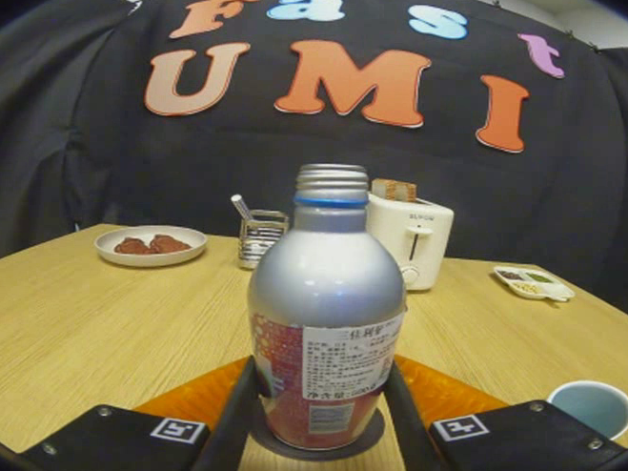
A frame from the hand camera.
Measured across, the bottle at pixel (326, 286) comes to 55 millimeters.
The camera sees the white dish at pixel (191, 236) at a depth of 583 millimeters.
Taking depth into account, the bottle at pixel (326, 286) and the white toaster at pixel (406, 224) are 333 millimeters apart.
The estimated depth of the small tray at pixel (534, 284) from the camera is 483 millimeters.
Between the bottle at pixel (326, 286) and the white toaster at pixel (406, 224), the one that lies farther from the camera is the white toaster.
